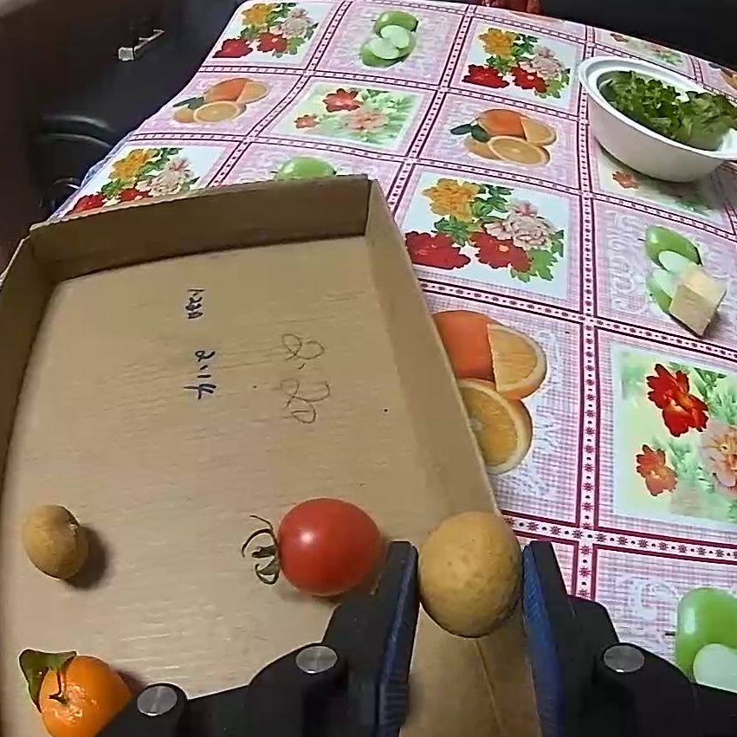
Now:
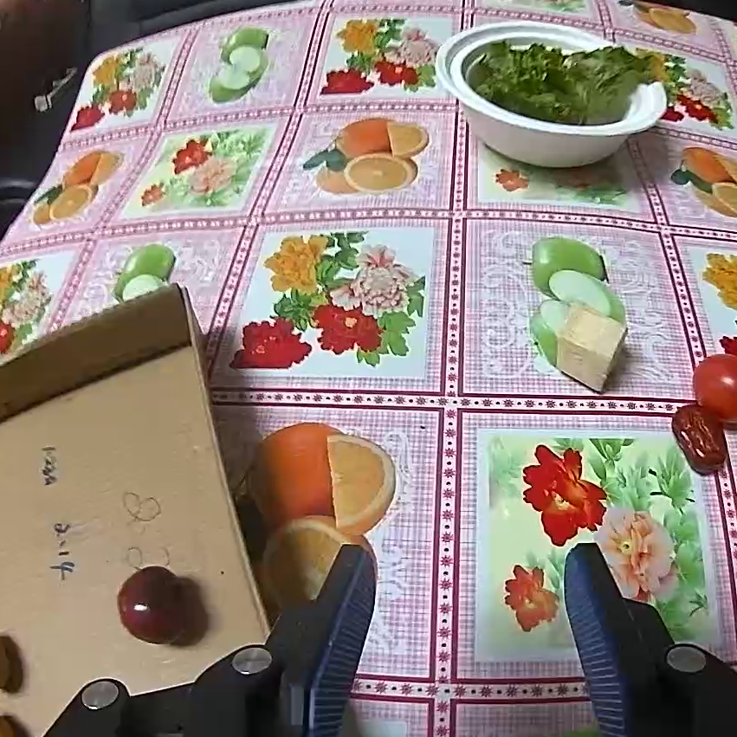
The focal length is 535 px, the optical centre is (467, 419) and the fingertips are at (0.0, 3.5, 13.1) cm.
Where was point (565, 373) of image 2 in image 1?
[676, 318]
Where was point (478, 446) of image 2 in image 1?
[611, 354]
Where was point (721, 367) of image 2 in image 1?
out of view
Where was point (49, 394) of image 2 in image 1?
[198, 249]
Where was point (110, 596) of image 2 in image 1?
[254, 417]
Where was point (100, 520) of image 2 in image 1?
[252, 354]
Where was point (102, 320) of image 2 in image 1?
[287, 186]
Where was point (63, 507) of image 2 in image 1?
[208, 339]
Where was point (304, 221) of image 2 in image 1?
[457, 170]
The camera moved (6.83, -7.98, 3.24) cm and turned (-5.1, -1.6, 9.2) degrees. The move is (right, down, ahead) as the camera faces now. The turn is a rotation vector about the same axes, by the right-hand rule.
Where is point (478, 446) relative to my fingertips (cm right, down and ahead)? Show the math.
Same point in image 1: (611, 354)
Lens distortion: small
Without the rotation = (611, 354) rotated by (5.1, 1.6, -9.2) degrees = (613, 280)
Disparity in y = 280 − 446 = -166 px
Pixels from centre = 280 − 419 = -139 px
Depth = (focal length × move down − pixels from centre × move ahead) ÷ disparity = (535 × (-7.98) − (-139) × 3.24) ÷ (-166) = (-4269.3 − (-450.36)) ÷ (-166) = -3818.94 ÷ (-166) = 23.0 cm
Right of the camera = (x − centre x) × depth ÷ focal length = (478 − 467) × 23.0 ÷ 535 = 0.5 cm
Down from the camera = (y − centre y) × depth ÷ focal length = (446 − 419) × 23.0 ÷ 535 = 1.2 cm
From the fingertips = (right, down, depth) − fingertips = (0.5, 1.2, 23.0) − (0.0, 3.5, 13.1) = (0.5, -2.3, 9.9) cm
Between the fingers? no
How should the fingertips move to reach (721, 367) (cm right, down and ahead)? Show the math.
Same point in image 1: out of view, so can't triangulate
Depth ≈ 21.8 cm
Right of the camera ≈ 11.3 cm
Down from the camera ≈ -2.3 cm
From the fingertips = (right, down, depth) − fingertips = (11.3, -2.3, 21.8) − (0.0, 3.5, 13.1) = (11.3, -5.8, 8.7) cm
Between the fingers? no
